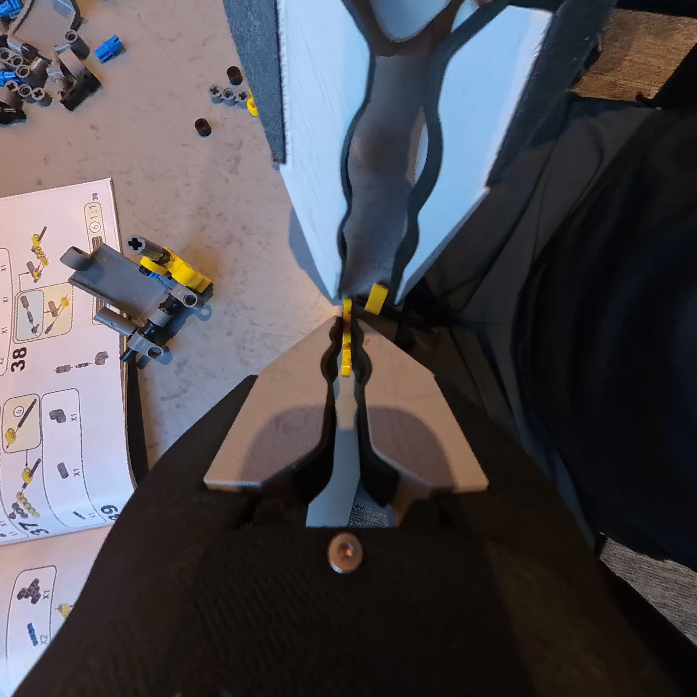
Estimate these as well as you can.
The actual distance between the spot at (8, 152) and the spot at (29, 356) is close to 11.8 cm.
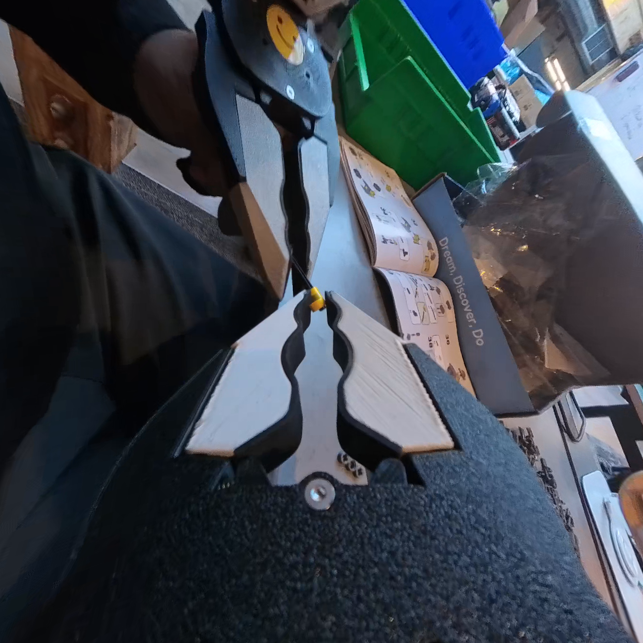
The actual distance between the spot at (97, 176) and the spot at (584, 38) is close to 756.4 cm.
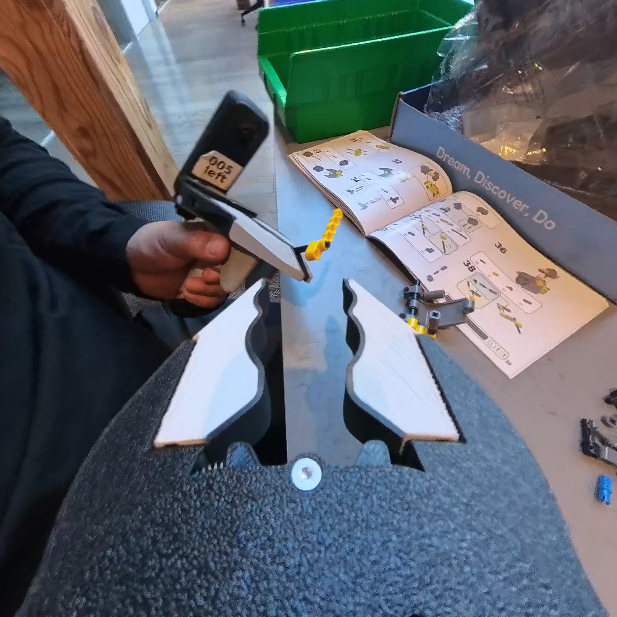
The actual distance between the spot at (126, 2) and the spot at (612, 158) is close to 511.9 cm.
